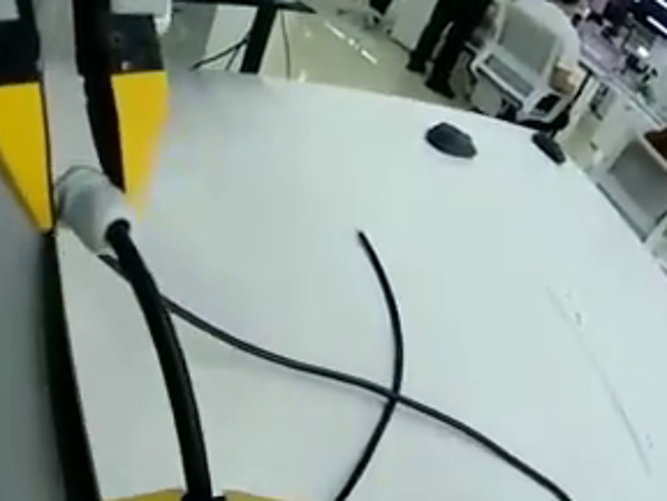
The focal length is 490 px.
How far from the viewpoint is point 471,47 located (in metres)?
3.406

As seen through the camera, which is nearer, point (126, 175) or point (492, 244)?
point (126, 175)

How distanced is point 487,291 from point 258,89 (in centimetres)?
41.2

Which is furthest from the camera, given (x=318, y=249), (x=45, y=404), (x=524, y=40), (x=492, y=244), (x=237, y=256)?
(x=524, y=40)

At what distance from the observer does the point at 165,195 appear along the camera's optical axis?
0.431 meters

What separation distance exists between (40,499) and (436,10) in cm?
396.9

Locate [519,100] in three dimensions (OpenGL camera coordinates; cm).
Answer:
(108.9, 82.9, -254.3)

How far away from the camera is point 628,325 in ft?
2.218

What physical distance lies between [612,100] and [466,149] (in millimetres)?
4826

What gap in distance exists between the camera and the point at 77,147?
0.430 meters

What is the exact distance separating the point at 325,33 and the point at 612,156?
246.7 centimetres

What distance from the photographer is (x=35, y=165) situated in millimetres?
121

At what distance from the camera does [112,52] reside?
0.445 ft

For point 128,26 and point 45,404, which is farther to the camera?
point 45,404

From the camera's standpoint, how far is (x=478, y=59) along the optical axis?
9.167ft

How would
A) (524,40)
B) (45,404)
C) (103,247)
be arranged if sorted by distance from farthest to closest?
(524,40), (45,404), (103,247)

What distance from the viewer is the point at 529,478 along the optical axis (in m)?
0.379

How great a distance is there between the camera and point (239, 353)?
344mm

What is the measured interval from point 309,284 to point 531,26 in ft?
8.456

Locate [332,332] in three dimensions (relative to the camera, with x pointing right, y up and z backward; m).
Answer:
(0.000, -0.067, -0.398)

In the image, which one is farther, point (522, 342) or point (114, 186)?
point (522, 342)

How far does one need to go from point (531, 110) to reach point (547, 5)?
0.621m

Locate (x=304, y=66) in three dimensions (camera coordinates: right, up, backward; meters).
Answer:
(-0.138, 1.151, -2.921)
